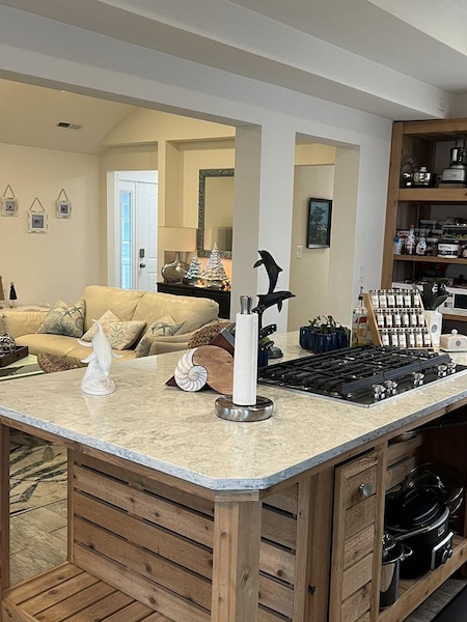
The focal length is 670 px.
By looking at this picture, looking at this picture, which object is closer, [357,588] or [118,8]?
[357,588]

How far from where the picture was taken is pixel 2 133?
7.23 meters

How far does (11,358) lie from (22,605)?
9.05 ft

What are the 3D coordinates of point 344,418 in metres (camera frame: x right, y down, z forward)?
(0.35, 0.34, 2.11)

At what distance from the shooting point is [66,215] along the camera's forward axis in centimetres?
804

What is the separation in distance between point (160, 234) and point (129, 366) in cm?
467

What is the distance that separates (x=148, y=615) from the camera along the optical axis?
2.28 m

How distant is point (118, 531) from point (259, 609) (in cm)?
63

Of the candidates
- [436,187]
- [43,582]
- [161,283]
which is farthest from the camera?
[161,283]

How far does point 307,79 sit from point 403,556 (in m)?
2.77

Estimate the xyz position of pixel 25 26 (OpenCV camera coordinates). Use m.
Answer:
(-0.88, -1.21, 2.88)

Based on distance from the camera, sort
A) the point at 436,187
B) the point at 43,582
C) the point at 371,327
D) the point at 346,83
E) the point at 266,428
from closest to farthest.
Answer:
1. the point at 266,428
2. the point at 43,582
3. the point at 371,327
4. the point at 346,83
5. the point at 436,187

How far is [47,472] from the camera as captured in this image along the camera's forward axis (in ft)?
13.6

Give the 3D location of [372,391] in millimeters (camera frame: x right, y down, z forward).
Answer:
(490, 284, 2345)

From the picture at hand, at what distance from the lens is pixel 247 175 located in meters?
4.37

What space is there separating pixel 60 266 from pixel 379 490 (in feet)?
21.2

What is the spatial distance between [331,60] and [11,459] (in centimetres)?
317

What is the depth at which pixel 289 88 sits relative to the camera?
4.31 m

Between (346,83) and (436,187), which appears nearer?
(346,83)

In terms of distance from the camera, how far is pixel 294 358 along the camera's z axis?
3.02 m

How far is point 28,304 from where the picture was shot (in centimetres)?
773

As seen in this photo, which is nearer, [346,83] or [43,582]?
[43,582]

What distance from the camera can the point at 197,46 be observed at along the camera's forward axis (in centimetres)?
331
